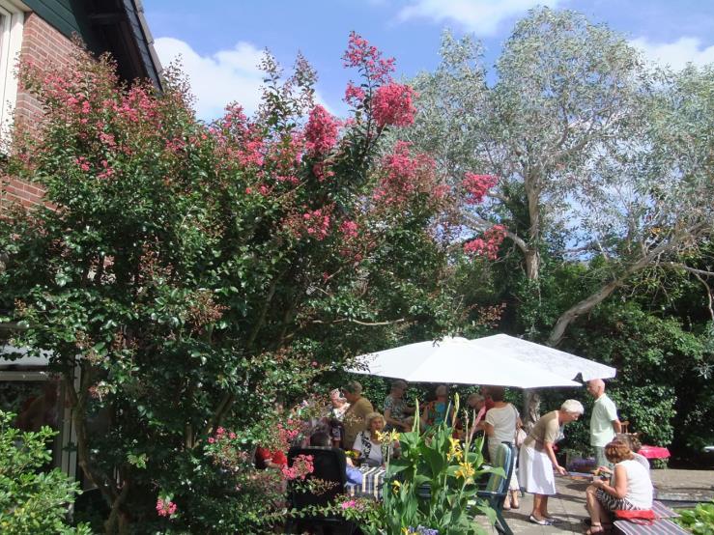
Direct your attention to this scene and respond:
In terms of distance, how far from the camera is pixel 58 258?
443 cm

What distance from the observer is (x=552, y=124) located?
13937mm

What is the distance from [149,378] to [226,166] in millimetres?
1459

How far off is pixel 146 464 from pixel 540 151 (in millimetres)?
11253

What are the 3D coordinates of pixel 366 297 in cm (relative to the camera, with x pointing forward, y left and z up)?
(536, -7, -23)

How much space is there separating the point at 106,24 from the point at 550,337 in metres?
10.5

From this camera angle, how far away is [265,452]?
6993mm

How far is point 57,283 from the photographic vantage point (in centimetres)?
426

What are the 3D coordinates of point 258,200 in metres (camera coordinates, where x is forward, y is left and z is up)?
(4.51, 0.64, 0.44)

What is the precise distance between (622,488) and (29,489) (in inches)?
212

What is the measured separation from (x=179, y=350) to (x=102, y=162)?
52.7 inches

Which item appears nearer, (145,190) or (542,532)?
(145,190)

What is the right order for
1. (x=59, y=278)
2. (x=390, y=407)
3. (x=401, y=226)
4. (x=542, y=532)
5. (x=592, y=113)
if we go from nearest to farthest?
(x=59, y=278)
(x=401, y=226)
(x=542, y=532)
(x=390, y=407)
(x=592, y=113)

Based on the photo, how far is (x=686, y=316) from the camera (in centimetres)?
1540

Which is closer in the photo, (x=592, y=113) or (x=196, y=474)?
(x=196, y=474)

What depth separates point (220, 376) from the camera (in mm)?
4326

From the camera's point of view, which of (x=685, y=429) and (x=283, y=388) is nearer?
(x=283, y=388)

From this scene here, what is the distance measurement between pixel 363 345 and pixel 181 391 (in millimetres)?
1648

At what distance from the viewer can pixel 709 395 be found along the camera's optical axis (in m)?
14.7

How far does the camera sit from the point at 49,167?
15.1 ft

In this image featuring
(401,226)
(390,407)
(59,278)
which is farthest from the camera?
(390,407)

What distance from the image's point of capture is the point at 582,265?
15672 millimetres

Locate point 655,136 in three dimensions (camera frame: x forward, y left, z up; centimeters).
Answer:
(1298, -556, 244)
